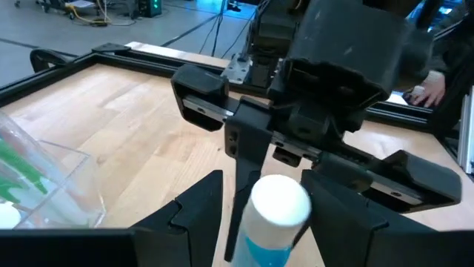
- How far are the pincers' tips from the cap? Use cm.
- about 2.7 cm
